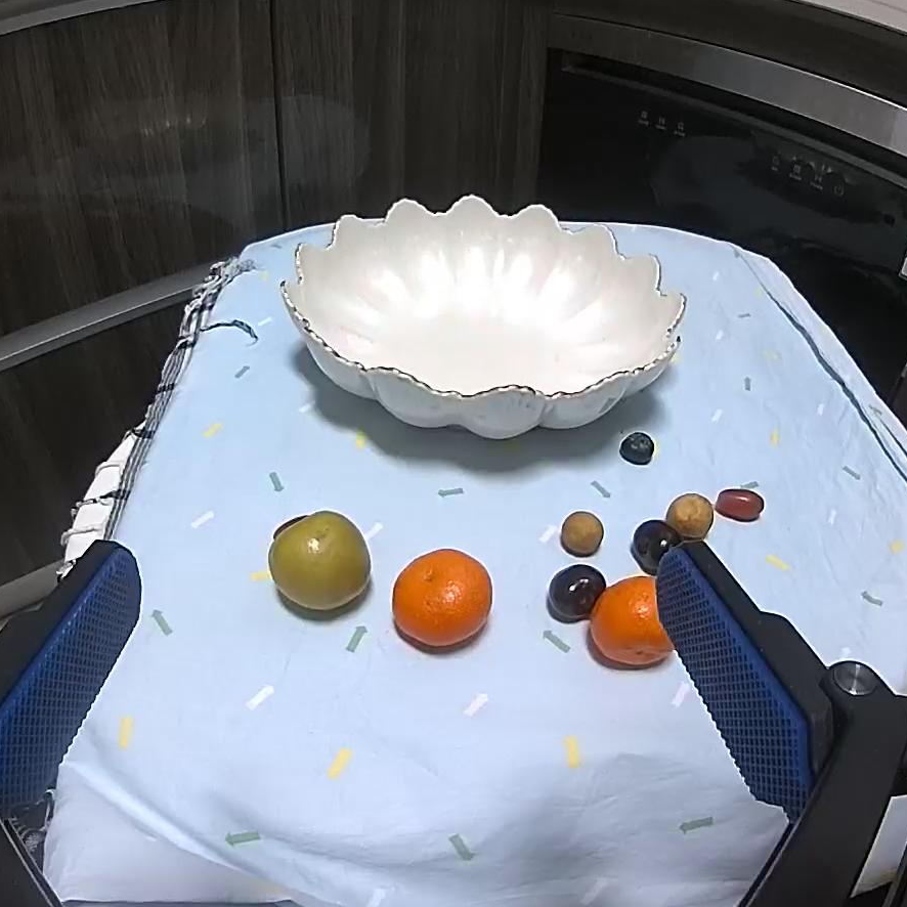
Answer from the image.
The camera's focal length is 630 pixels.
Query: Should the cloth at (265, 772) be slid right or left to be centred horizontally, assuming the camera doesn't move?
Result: right
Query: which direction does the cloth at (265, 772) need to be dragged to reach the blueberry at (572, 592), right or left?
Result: right
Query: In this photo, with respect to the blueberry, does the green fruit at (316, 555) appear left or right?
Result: left
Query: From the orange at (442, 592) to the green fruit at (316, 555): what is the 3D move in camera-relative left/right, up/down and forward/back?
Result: left: 5.7cm / up: 1.4cm / forward: 1.0cm
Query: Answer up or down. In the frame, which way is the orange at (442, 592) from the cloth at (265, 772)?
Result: up
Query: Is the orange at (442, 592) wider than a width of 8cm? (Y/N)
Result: N
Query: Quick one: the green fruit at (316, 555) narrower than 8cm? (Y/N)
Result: Y
